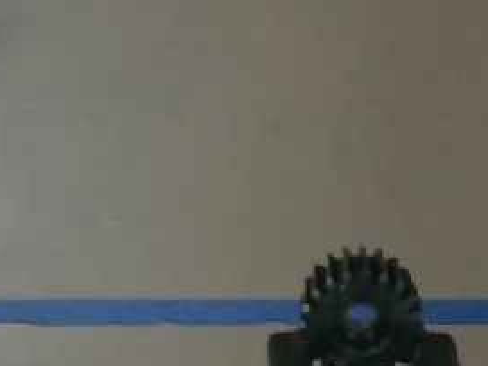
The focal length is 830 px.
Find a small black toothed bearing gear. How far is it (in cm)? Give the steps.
Pixel: (363, 327)
Opposite edges: (304, 320), (420, 306)
Apparent span = sqrt((420 - 304)^2 + (320 - 306)^2) = 117 px
Actual span: about 2.1 cm
Distance = focal length * actual span / apparent span = 830 * 2.1 / 117 = 14.9 cm
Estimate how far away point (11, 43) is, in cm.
25.9
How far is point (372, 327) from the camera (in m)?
0.148
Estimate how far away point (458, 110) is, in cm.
26.8
